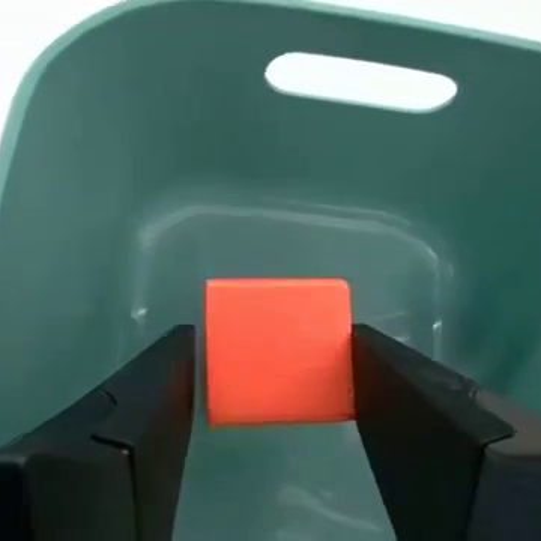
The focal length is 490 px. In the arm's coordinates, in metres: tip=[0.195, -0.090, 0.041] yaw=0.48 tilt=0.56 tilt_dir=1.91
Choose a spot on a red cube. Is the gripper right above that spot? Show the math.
Red cube: pixel (275, 349)
Going straight down, the gripper lands at: (282, 350)
Gap right in the picture ~ -0.004 m
Gap up in the picture ~ 0.000 m
Picture right, in the arm's axes = (cos(yaw), sin(yaw)) = (cos(0.48), sin(0.48)) = (0.887, 0.462)
Picture up, in the arm's axes = (-sin(yaw), cos(yaw)) = (-0.462, 0.887)
Move = gap right * picture right + gap up * picture up = -0.004 * (0.887, 0.462) + 0.000 * (-0.462, 0.887) = (-0.004, -0.002) m
New position = tip + move = (0.195, -0.090) + (-0.004, -0.002) = (0.191, -0.092) m
Distance to move = sqrt((-0.004)**2 + (-0.002)**2) = 0.004 m
Lined up (within 0.02 m)? 0.004 < 0.02, so yes
